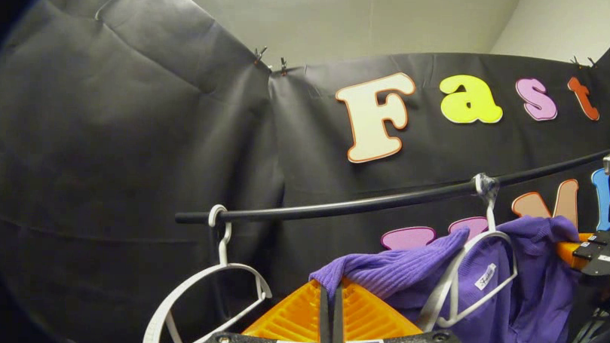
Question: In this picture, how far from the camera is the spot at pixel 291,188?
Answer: 0.711 m

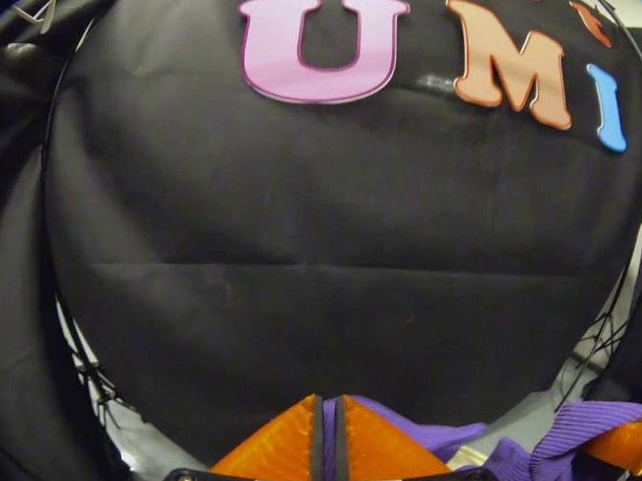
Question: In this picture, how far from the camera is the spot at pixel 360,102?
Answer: 0.426 m

